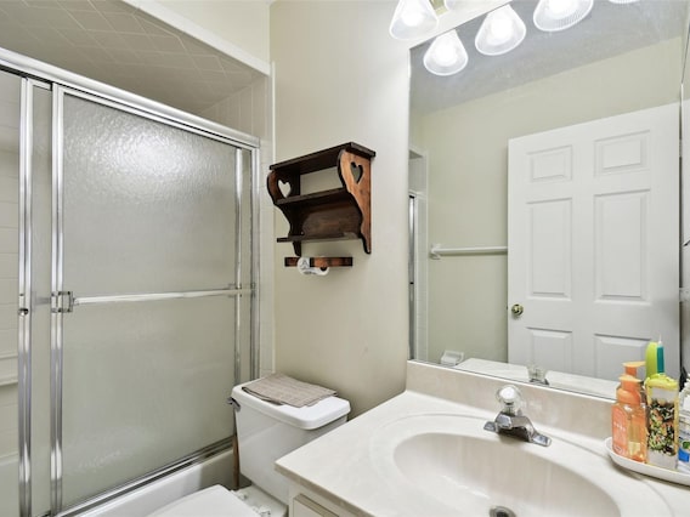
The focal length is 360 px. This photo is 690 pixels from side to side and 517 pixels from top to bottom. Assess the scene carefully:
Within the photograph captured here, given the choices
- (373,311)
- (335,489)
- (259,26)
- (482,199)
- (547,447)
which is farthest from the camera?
(259,26)

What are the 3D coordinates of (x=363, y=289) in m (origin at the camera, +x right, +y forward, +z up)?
(0.07, 1.25, -0.11)

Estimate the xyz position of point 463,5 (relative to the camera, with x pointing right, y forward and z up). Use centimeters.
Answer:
(34, 102, 73)

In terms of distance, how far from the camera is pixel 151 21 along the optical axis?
1.27m

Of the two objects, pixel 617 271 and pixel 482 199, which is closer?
pixel 617 271

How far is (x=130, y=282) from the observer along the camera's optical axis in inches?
52.1

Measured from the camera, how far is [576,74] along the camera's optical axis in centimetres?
85

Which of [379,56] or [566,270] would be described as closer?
[566,270]

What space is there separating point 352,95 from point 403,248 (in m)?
0.60

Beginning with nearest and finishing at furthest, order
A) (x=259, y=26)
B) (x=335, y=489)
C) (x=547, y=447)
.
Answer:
(x=335, y=489) → (x=547, y=447) → (x=259, y=26)

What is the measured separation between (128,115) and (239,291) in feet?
2.59

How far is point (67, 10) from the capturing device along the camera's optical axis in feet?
4.06

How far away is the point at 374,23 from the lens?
1.23 meters

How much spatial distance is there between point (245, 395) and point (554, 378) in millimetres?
975

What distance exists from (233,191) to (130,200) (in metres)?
0.42

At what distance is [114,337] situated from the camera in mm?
1287

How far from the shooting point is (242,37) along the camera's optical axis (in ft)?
4.98

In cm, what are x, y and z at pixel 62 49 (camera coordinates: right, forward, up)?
(-113, 148, 84)

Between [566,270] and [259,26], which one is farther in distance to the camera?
[259,26]

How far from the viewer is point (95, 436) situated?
4.09 ft

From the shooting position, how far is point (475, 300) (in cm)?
100

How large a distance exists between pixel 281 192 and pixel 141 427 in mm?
1031

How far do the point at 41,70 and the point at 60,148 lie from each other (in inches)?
8.6
